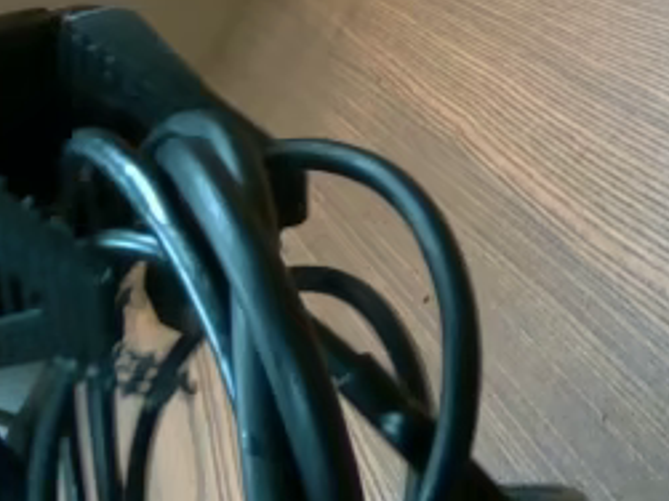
[request] Work out which of the surface at (659, 195) and the surface at (331, 102) is closer to the camera. Tell me briefly.
[reply] That would be the surface at (659, 195).
[request] Of the surface at (297, 3) and the surface at (502, 81), which lies nearer to the camera? Tell me briefly.
[reply] Going with the surface at (502, 81).
[request] Find out if the surface at (662, 363) is farther than 40 cm from the camera
Write 1 for yes and 0 for no.
[reply] 0
[request] Let me know whether the surface at (137, 9) is farther from the camera than 200 cm. Write 1 for yes and 0 for no.
[reply] 0
[request] Camera distance of the surface at (414, 9)? Tell me briefly.
[reply] It's about 49.6 cm away.
